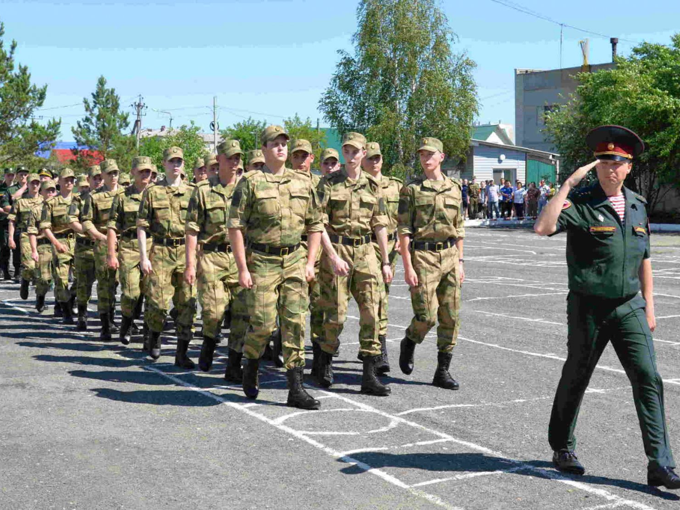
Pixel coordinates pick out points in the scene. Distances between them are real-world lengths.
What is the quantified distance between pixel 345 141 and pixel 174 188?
2682mm

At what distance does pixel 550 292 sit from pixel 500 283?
5.47 ft

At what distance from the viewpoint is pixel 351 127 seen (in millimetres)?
53944

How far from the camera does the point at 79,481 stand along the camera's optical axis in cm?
590

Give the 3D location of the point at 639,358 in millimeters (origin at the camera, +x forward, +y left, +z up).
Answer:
(5543, -1741, -601)

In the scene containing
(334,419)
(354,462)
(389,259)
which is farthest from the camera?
(389,259)

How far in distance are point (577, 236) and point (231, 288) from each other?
4.54m

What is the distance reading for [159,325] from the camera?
10.1 m

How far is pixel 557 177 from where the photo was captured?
43406 mm

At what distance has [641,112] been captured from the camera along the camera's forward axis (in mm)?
35890

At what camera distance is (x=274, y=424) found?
7.19 meters

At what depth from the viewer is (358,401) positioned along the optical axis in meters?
7.98

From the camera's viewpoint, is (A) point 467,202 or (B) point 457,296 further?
(A) point 467,202

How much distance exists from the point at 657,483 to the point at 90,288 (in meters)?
8.56

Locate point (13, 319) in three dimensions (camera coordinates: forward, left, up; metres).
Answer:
(13.60, 4.57, -0.91)

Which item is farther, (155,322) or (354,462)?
(155,322)

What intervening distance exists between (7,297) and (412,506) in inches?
502

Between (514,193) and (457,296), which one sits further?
(514,193)

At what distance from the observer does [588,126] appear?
4054 cm

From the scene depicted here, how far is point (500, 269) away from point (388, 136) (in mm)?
31299

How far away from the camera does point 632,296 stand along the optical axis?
5630 millimetres

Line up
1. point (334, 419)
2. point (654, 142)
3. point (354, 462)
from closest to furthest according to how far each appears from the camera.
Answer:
point (354, 462) < point (334, 419) < point (654, 142)

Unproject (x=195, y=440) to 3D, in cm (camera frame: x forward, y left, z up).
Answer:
(680, 102, -130)
